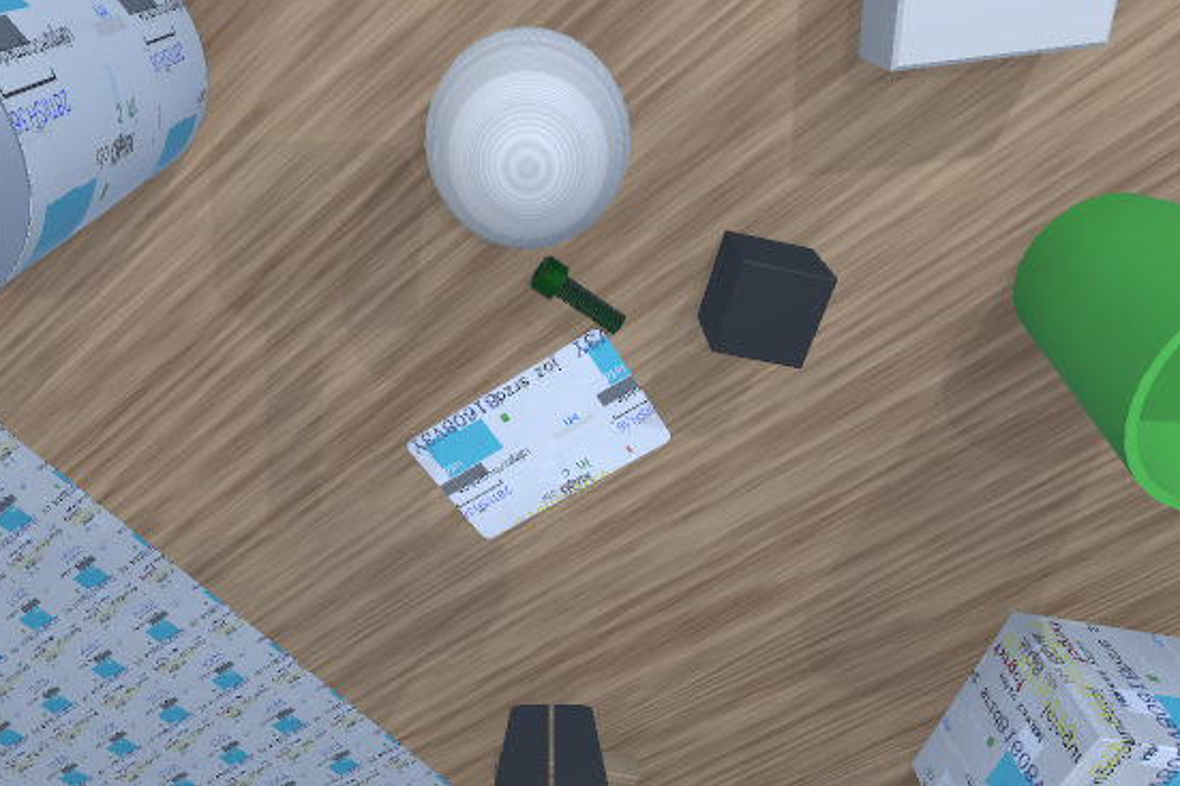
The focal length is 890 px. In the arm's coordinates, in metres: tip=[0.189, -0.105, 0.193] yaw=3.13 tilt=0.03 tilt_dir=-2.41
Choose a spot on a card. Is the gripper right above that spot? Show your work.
Card: at (540, 435)
Going straight down, the gripper lands at: (536, 224)
Error right in the picture ≈ 0.001 m
Error up in the picture ≈ -0.078 m
Picture right, in the arm's axes = (cos(yaw), sin(yaw)) = (cos(3.13), sin(3.13)) = (-1.000, 0.012)
Picture up, in the arm's axes = (-sin(yaw), cos(yaw)) = (-0.012, -1.000)
Move = error right * picture right + error up * picture up = 0.001 * (-1.000, 0.012) + (-0.078) * (-0.012, -1.000) = (0.000, 0.078) m
Target = tip + move = (0.189, -0.105) + (0.000, 0.078) = (0.189, -0.027) m
Length of the move = sqrt(0.000^2 + 0.078^2) = 0.078 m
Lined up (within 0.02 m)? 0.078 >= 0.02, so no
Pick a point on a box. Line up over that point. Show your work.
Box: at (1084, 767)
Going straight down, the gripper lands at: (536, 224)
Error right in the picture ≈ 0.204 m
Error up in the picture ≈ -0.185 m
Picture right, in the arm's axes = (cos(yaw), sin(yaw)) = (cos(3.13), sin(3.13)) = (-1.000, 0.012)
Picture up, in the arm's axes = (-sin(yaw), cos(yaw)) = (-0.012, -1.000)
Move = error right * picture right + error up * picture up = 0.204 * (-1.000, 0.012) + (-0.185) * (-0.012, -1.000) = (-0.202, 0.187) m
Target = tip + move = (0.189, -0.105) + (-0.202, 0.187) = (-0.013, 0.082) m
Length of the move = sqrt((-0.202)^2 + 0.187^2) = 0.275 m
Lined up before moving (within 0.02 m)? 0.275 >= 0.02, so no
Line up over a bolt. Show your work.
Bolt: at (575, 294)
Going straight down, the gripper lands at: (536, 224)
Error right in the picture ≈ 0.012 m
Error up in the picture ≈ -0.020 m
Picture right, in the arm's axes = (cos(yaw), sin(yaw)) = (cos(3.13), sin(3.13)) = (-1.000, 0.012)
Picture up, in the arm's axes = (-sin(yaw), cos(yaw)) = (-0.012, -1.000)
Move = error right * picture right + error up * picture up = 0.012 * (-1.000, 0.012) + (-0.020) * (-0.012, -1.000) = (-0.012, 0.020) m
Target = tip + move = (0.189, -0.105) + (-0.012, 0.020) = (0.177, -0.085) m
Length of the move = sqrt((-0.012)^2 + 0.020^2) = 0.023 m
Lined up before moving (within 0.02 m)? 0.023 >= 0.02, so no
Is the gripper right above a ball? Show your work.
Ball: at (527, 138)
Going straight down, the gripper lands at: (536, 224)
Error right in the picture ≈ -0.002 m
Error up in the picture ≈ 0.039 m
Picture right, in the arm's axes = (cos(yaw), sin(yaw)) = (cos(3.13), sin(3.13)) = (-1.000, 0.012)
Picture up, in the arm's axes = (-sin(yaw), cos(yaw)) = (-0.012, -1.000)
Move = error right * picture right + error up * picture up = -0.002 * (-1.000, 0.012) + 0.039 * (-0.012, -1.000) = (0.002, -0.039) m
Target = tip + move = (0.189, -0.105) + (0.002, -0.039) = (0.191, -0.144) m
Length of the move = sqrt(0.002^2 + (-0.039)^2) = 0.039 m
Lined up (within 0.02 m)? 0.039 >= 0.02, so no
